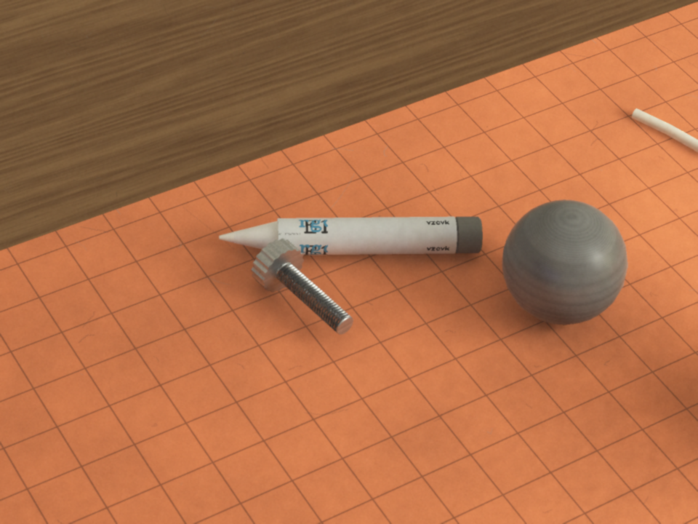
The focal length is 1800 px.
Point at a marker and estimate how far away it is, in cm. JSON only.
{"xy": [368, 235], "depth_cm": 84.5}
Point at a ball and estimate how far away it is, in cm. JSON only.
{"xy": [564, 262], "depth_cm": 79.1}
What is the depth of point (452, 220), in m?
0.85
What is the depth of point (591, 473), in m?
0.77
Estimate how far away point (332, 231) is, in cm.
84.4
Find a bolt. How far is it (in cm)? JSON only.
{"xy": [286, 273], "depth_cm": 82.4}
